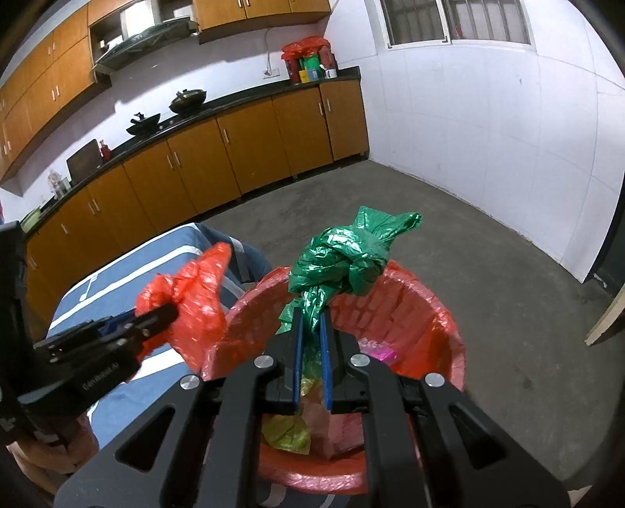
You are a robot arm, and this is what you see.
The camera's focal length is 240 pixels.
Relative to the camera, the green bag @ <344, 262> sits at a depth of 113 mm.
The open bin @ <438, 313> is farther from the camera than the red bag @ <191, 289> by 82 mm.
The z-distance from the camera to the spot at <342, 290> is 117 mm.
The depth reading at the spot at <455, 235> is 1058 mm.
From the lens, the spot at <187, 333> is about 132 mm away.
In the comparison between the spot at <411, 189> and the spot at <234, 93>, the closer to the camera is the spot at <411, 189>.
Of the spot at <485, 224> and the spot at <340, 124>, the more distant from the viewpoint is the spot at <340, 124>.
